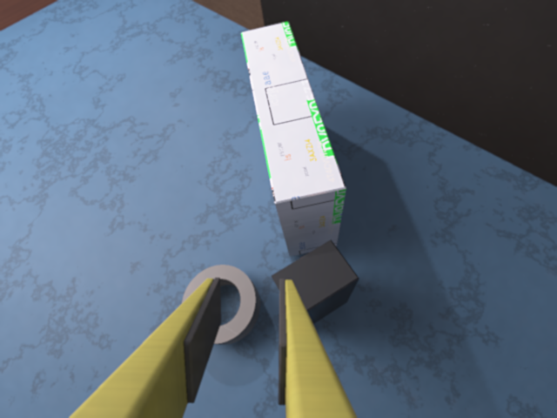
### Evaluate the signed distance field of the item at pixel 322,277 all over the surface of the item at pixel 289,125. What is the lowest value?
approx. 19 mm

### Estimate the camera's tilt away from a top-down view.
approx. 29 deg

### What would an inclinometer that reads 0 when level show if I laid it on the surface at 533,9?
approx. 90 deg

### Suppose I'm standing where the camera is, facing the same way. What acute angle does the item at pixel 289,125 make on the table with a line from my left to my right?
approx. 80 deg

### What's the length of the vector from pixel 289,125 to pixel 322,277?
approx. 90 mm

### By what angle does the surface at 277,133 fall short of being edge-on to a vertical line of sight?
approx. 90 deg

